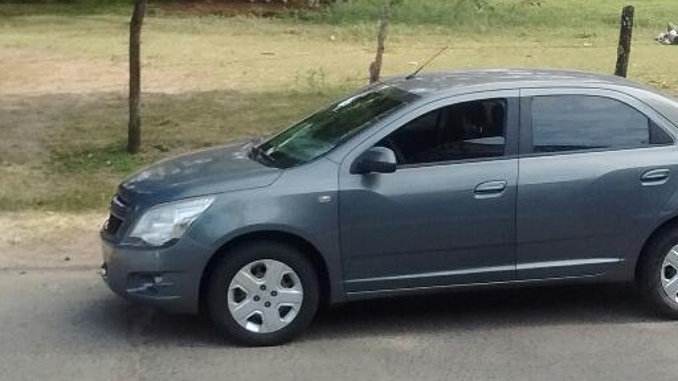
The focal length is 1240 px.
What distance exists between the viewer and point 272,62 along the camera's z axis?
1931 cm

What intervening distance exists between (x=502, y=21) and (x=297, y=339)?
21.3 meters

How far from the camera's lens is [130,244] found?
7.04 m

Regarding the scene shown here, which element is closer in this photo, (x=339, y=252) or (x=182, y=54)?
(x=339, y=252)

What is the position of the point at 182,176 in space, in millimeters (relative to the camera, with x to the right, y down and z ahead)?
(-908, -82, 7328)

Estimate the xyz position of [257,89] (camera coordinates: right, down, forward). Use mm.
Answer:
(-1044, -1308, 16141)

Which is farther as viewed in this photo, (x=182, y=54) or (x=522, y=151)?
(x=182, y=54)

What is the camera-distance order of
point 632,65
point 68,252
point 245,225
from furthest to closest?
point 632,65, point 68,252, point 245,225

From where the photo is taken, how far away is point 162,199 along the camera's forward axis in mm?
7051

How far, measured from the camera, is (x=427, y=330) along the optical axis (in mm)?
7350

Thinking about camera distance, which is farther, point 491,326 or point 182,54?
point 182,54

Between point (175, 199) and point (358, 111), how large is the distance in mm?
1338

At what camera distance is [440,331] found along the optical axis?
24.0ft

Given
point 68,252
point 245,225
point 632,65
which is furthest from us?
point 632,65

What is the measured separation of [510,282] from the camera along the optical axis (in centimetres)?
723

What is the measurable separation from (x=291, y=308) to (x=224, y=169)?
94 cm

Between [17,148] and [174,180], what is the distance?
555cm

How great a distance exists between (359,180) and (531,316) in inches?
57.4

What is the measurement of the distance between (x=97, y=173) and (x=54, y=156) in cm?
79

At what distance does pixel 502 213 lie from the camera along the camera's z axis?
23.4 feet

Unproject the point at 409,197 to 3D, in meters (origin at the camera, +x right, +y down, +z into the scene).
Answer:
(0.40, 0.04, 7.03)

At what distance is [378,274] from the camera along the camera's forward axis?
7090 millimetres

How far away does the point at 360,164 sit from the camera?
702 centimetres
